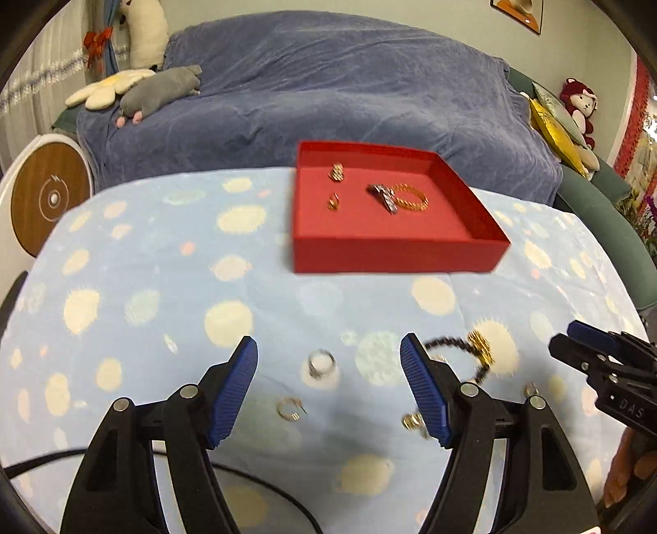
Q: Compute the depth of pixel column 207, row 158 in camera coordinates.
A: Roughly 0.747 m
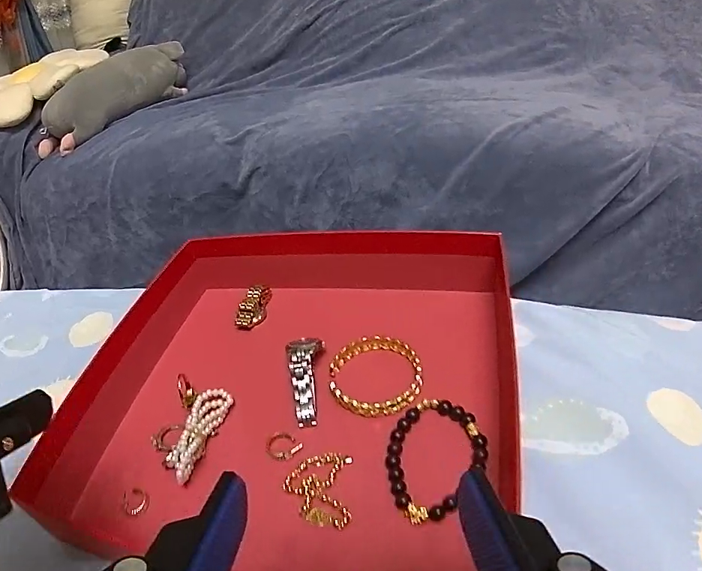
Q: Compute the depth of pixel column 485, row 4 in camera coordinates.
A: Roughly 0.915 m
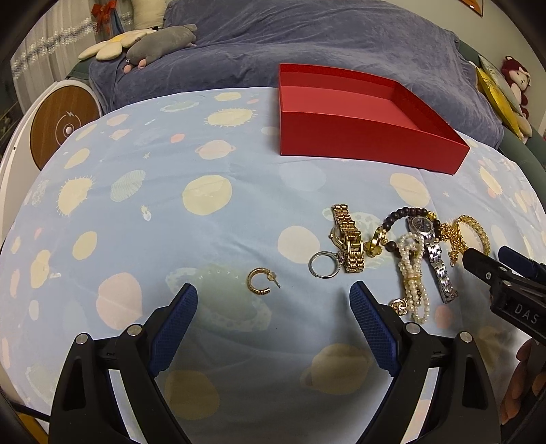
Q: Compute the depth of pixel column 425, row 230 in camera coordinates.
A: Roughly 0.144 m
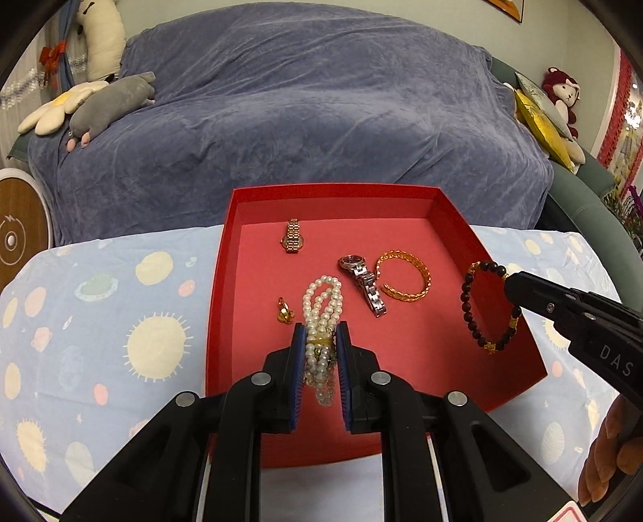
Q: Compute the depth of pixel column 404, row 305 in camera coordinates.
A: Roughly 0.216 m
